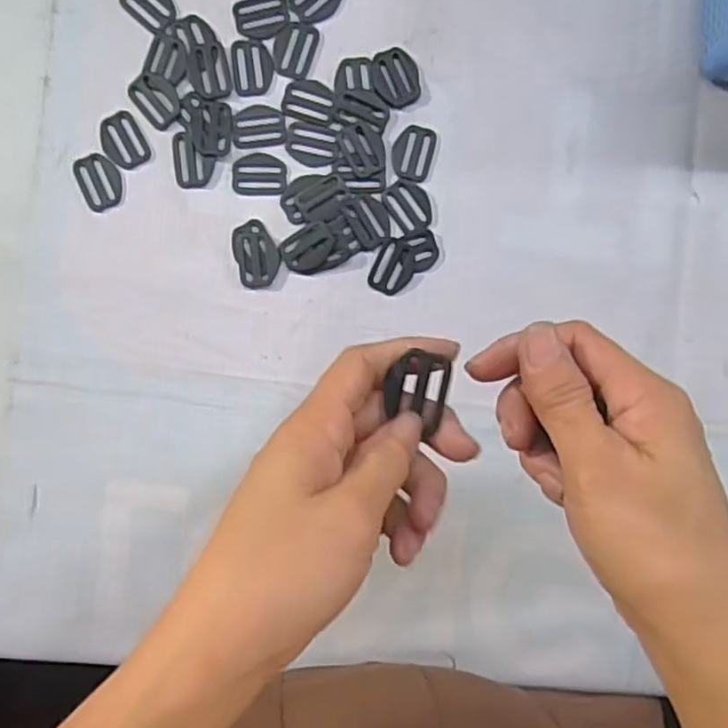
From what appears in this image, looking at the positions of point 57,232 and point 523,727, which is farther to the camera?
point 57,232

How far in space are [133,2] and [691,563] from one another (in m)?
0.41

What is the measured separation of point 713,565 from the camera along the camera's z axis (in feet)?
0.68

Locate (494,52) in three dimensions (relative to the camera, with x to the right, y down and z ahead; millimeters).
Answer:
(77, -185, 420)

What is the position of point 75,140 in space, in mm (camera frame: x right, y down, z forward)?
(-170, -131, 406)

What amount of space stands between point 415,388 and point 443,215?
7.42 inches

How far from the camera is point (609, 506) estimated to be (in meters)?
0.21

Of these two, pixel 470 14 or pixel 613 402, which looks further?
pixel 470 14

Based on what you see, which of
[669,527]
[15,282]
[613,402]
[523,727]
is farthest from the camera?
[15,282]

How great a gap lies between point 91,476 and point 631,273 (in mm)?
349

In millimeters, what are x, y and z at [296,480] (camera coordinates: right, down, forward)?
(-21, 37, 217)

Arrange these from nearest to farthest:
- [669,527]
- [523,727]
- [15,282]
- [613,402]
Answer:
[669,527]
[613,402]
[523,727]
[15,282]

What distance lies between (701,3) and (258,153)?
0.28m

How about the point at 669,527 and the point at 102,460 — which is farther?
the point at 102,460

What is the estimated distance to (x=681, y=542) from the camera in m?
0.21

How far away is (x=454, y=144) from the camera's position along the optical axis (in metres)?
0.42

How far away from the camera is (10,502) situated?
1.328 feet

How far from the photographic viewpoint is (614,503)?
0.21 metres

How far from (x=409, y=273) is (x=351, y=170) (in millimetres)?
70

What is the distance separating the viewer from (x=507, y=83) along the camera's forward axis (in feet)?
1.38

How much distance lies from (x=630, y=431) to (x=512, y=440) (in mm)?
46

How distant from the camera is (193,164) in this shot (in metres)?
0.41

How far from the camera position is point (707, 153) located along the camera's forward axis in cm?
42.9
